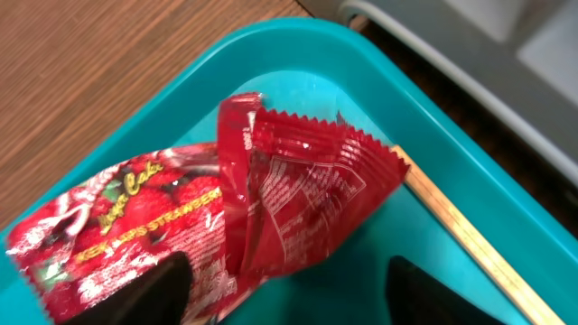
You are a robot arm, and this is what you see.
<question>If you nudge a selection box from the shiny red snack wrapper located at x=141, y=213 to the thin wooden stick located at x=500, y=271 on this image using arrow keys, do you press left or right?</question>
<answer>right</answer>
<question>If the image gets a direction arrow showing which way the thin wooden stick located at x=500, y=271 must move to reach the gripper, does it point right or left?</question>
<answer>left</answer>
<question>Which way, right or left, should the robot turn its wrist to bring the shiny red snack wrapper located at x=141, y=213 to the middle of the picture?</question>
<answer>left</answer>
